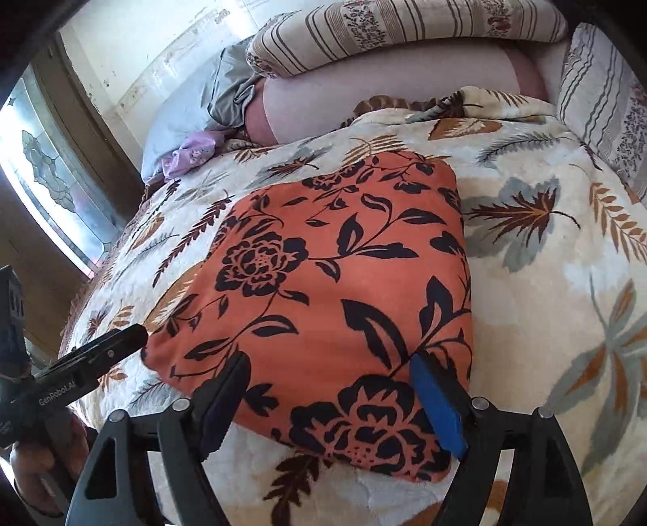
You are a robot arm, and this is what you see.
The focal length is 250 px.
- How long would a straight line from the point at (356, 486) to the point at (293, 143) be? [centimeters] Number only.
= 60
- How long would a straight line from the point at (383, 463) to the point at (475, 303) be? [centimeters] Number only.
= 13
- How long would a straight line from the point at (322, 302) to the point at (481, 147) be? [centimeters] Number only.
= 34
